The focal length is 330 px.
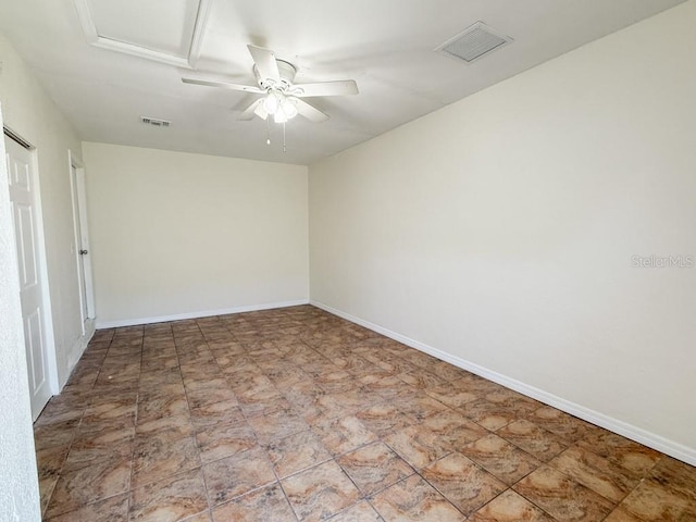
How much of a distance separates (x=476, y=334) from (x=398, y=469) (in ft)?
5.29

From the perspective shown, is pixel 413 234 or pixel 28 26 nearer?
pixel 28 26

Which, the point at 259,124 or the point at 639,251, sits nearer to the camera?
the point at 639,251

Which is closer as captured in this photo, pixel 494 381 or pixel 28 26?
pixel 28 26

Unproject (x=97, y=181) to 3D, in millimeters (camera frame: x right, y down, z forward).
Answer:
(-3398, -1083, 4422)

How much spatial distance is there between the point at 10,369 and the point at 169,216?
4.59 meters

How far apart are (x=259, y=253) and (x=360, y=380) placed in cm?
336

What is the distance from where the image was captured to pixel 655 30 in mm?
1938

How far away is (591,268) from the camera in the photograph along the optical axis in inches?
89.7

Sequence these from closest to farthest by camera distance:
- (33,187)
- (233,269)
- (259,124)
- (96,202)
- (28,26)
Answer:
(28,26)
(33,187)
(259,124)
(96,202)
(233,269)

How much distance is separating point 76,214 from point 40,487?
3.32 metres

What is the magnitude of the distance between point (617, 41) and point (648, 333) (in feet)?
6.10

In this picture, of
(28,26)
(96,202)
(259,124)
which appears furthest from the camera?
(96,202)

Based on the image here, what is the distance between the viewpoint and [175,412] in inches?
97.2

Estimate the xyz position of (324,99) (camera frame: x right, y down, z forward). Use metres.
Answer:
(-0.22, -1.50, 3.04)

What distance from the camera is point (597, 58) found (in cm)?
217

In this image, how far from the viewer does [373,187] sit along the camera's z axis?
4.34 meters

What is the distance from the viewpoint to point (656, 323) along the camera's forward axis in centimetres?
201

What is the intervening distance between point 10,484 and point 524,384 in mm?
3027

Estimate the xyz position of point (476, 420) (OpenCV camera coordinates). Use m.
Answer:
(0.93, 1.15, 2.36)

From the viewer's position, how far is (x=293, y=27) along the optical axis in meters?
2.03

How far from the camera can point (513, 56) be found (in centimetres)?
235

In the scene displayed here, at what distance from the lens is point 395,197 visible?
397 centimetres
